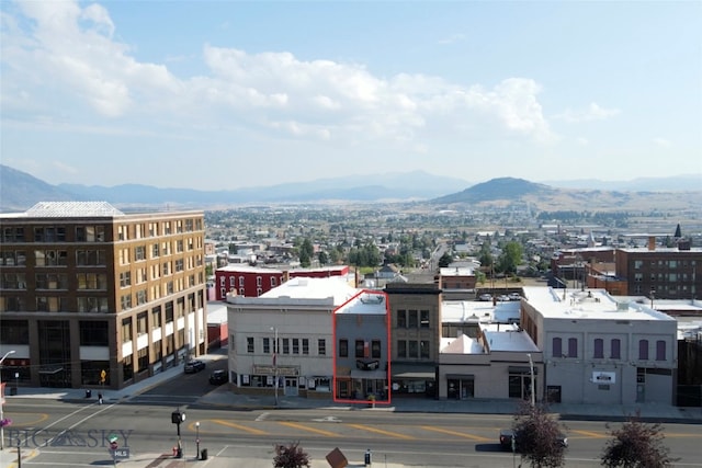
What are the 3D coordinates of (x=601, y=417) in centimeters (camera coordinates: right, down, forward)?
(1960, 1432, 5228)

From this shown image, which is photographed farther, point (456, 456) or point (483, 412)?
point (483, 412)

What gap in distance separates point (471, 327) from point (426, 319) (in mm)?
18792

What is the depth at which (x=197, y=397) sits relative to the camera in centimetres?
6072

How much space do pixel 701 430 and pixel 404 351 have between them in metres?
23.6

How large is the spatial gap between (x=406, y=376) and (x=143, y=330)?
28227 millimetres

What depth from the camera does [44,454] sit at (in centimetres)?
4525

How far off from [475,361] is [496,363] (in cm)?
176

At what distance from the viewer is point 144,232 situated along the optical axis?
68938 millimetres

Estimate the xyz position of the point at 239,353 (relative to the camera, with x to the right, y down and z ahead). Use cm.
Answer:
(-1018, 1094, 6116)

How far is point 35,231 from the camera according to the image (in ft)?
209

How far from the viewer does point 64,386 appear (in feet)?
211

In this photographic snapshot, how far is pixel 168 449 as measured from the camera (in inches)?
1790

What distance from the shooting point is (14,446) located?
4691 centimetres

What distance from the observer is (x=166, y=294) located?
73.8 metres

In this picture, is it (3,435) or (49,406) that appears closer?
(3,435)

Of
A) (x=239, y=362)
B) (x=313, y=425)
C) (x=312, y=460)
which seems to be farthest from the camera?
(x=239, y=362)

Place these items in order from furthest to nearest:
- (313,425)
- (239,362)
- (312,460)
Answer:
(239,362), (313,425), (312,460)

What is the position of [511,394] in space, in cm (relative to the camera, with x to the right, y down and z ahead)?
(1375, 1371, 5722)

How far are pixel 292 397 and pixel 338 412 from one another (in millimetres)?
6286

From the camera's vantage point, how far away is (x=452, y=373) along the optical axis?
57.8m

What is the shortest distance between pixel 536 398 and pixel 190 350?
41.6m

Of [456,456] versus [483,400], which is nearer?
[456,456]
